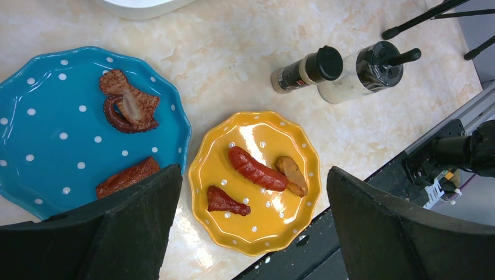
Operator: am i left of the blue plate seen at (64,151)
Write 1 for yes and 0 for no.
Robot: 0
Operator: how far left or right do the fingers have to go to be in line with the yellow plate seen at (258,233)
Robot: right: 1.0 cm
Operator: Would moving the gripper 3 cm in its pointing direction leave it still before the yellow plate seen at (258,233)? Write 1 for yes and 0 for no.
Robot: 1
